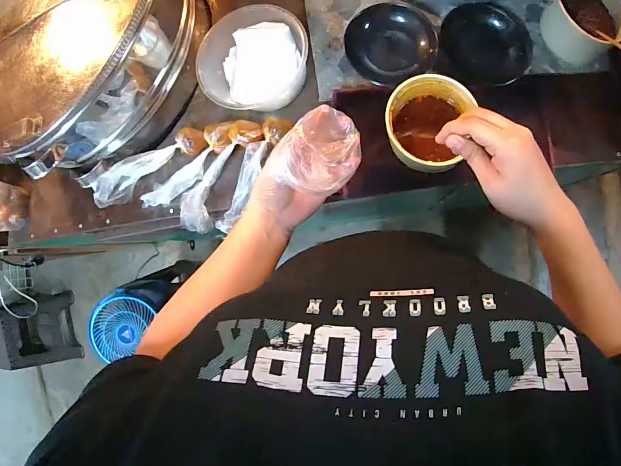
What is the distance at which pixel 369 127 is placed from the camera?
0.50 meters

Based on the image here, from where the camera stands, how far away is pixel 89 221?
1.912ft

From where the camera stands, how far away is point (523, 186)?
284mm

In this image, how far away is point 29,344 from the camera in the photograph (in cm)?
145.5

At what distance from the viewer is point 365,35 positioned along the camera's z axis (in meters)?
0.45

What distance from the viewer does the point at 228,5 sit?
0.54 m

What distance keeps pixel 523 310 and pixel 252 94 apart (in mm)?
429

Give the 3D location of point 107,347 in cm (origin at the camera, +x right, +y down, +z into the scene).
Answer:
(-51.7, 29.3, 87.1)

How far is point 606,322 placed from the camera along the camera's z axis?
0.859 feet

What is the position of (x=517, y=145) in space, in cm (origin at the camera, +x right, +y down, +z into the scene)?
(17.0, -7.1, 28.3)

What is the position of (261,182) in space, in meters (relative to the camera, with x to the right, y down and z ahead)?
(-0.053, -0.054, 0.415)

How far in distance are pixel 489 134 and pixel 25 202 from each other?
76.6 centimetres

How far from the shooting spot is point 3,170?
1.879 ft

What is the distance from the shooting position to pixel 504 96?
1.483 ft

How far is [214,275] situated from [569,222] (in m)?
0.35
